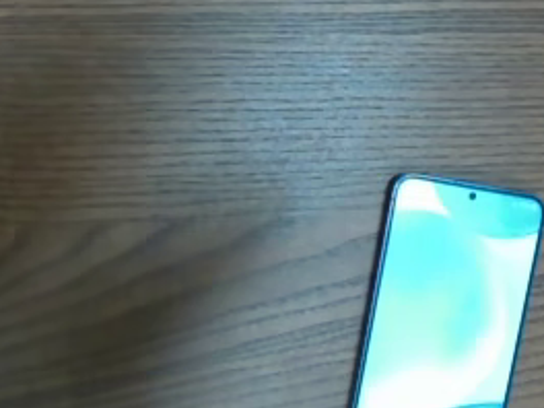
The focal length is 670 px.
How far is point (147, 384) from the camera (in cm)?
30.7
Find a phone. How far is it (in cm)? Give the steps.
Position in the image: (464, 227)
Opposite edges: (366, 334), (514, 361)
Size in pixels = sqrt((514 - 366)^2 + (361 - 334)^2) = 150 px
True size: about 7.4 cm
Distance from the camera = focal length * true size / size in pixels = 670 * 7.4 / 150 = 33.1 cm
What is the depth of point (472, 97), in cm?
31.3
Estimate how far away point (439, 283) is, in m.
0.312
